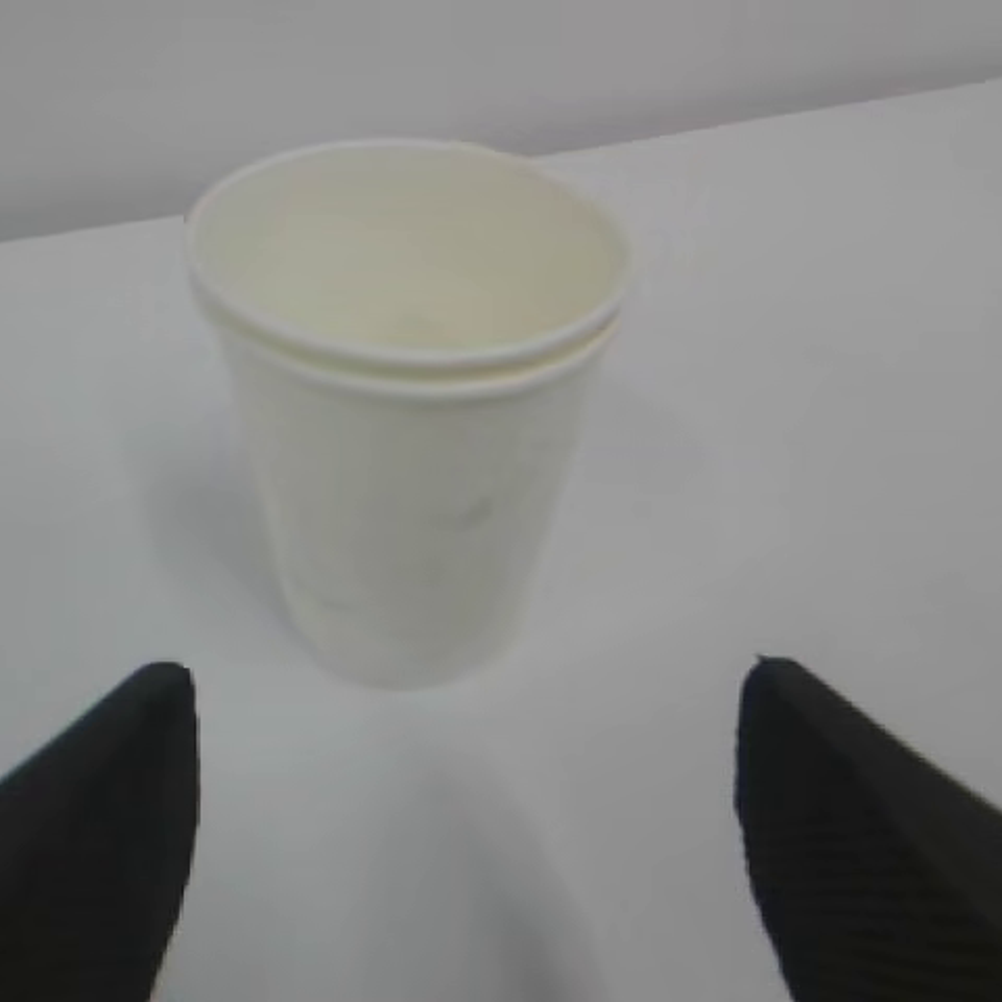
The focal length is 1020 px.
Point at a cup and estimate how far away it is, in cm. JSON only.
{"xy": [406, 297], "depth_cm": 20.5}
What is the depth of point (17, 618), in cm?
21.9
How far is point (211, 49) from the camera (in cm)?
34.5
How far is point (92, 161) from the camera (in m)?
0.354
